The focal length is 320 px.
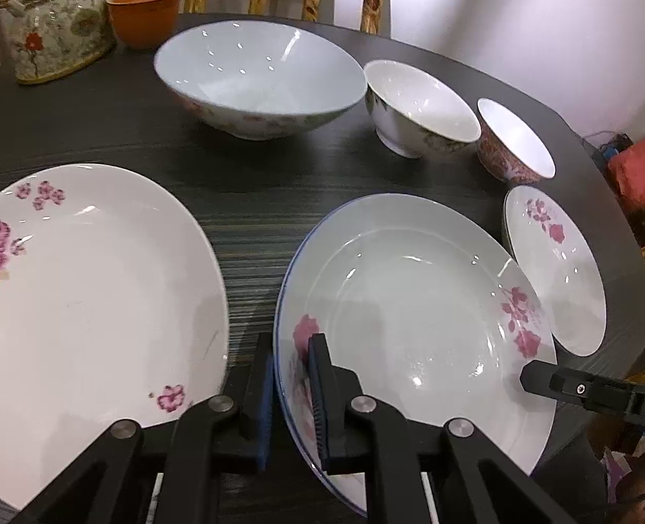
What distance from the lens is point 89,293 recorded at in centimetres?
13.0

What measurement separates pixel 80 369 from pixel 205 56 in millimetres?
240

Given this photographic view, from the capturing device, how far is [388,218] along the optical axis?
0.538 feet

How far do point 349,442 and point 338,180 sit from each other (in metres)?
0.19

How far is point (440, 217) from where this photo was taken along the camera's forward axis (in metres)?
0.17

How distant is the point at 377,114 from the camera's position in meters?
0.23

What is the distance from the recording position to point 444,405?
14.5 cm

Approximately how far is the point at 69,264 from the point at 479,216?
12.25 inches

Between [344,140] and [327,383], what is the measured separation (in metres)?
0.22

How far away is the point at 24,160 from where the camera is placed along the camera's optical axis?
0.16m

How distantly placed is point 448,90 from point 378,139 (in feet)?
0.30

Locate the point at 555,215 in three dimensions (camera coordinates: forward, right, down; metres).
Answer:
(0.272, 0.254, -0.048)

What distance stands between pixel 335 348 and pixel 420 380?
52mm

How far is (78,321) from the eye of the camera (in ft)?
0.40

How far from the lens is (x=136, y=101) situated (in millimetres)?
214

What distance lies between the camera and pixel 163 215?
14.3 centimetres

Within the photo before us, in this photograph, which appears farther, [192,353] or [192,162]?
[192,162]

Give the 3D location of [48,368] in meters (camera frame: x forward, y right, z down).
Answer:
(0.107, -0.134, 0.055)

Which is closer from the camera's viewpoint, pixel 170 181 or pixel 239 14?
pixel 170 181

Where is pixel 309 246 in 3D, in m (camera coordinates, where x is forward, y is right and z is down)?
(0.132, -0.005, -0.006)

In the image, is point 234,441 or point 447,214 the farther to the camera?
point 447,214

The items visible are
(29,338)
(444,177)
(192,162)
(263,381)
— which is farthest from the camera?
(444,177)

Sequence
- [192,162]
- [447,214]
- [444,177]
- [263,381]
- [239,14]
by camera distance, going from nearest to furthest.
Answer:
[263,381], [447,214], [192,162], [444,177], [239,14]
